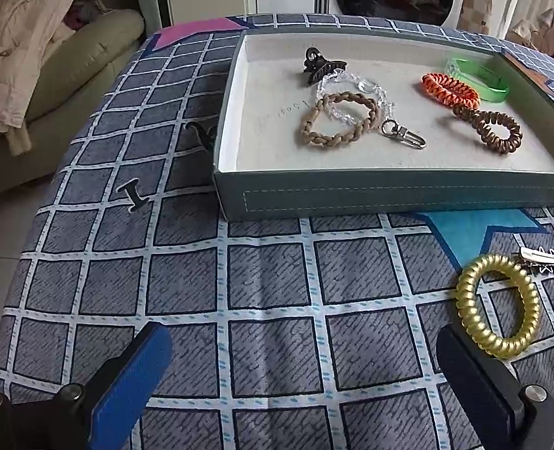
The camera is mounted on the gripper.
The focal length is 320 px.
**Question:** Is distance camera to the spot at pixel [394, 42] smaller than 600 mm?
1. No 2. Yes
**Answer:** 2.

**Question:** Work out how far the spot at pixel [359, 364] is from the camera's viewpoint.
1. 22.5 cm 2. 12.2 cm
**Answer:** 2.

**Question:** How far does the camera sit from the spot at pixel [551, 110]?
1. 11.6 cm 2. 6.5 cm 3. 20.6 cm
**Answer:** 3.

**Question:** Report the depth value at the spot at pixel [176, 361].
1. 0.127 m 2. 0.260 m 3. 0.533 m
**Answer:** 1.

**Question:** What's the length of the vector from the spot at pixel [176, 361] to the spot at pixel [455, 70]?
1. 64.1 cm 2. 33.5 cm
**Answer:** 2.

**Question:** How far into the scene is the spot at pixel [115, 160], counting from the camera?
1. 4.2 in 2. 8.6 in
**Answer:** 2.

